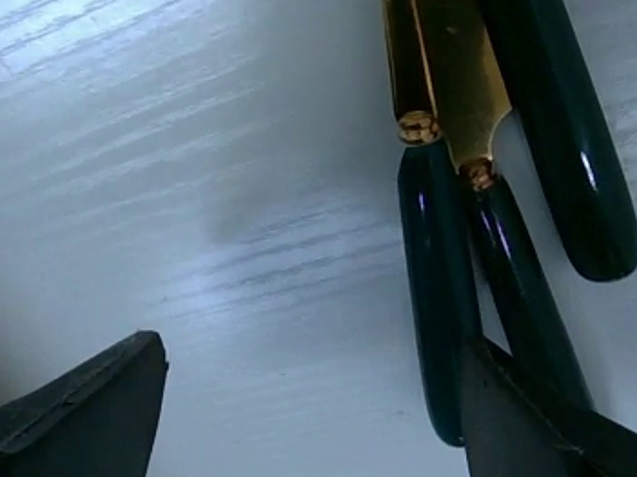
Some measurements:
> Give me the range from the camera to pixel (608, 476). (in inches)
2.9 inches
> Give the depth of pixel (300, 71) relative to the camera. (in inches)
5.6 inches
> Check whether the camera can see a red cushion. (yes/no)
no
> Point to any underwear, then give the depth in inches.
no underwear in view
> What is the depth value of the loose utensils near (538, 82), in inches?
5.0 inches
